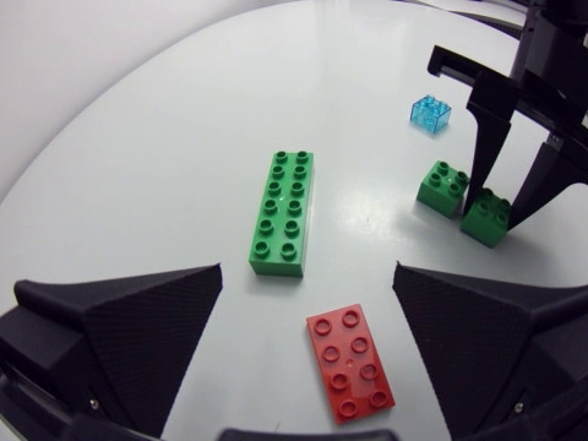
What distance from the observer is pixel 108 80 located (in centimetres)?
43.8

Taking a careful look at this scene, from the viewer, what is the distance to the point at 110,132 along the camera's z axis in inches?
12.45

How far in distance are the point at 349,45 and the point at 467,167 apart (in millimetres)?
311

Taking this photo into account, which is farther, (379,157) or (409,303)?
(379,157)

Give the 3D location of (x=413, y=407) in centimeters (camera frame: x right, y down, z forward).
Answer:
(6.4, 10.5, 11.8)

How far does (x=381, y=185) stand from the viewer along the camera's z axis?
0.209 metres

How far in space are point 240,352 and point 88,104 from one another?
0.565 meters

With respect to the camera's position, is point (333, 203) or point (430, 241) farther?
point (333, 203)

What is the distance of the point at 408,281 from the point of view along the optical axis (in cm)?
9.9

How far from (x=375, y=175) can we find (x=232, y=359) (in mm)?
171

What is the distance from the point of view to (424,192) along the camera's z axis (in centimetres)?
18.8

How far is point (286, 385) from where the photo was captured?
0.136 meters

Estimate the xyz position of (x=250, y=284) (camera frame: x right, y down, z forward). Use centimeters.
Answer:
(-2.8, 4.1, 17.5)

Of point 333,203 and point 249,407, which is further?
point 333,203

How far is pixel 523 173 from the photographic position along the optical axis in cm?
19.9

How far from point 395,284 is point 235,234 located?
0.123m

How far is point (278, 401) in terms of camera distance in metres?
0.131
